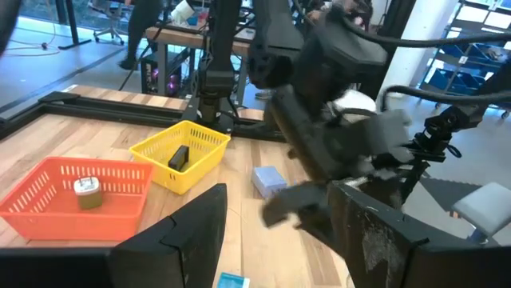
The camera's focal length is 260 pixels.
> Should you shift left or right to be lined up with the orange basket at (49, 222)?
left
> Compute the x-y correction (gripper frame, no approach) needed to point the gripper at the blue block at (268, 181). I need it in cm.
right 0.9 and down 15.8
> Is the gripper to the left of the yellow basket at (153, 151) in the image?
no
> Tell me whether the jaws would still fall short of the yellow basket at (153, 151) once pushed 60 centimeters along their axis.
no
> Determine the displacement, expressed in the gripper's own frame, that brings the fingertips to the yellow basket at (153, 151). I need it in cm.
left 19.9, down 11.3 and forward 34.0
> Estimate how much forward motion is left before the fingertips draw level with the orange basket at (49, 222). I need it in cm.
15.1
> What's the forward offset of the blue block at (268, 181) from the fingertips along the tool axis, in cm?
31.3
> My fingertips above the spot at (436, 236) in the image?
yes
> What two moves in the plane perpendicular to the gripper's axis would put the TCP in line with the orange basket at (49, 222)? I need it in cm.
left 25.2 and down 12.9
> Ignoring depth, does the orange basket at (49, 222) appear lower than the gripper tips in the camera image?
yes
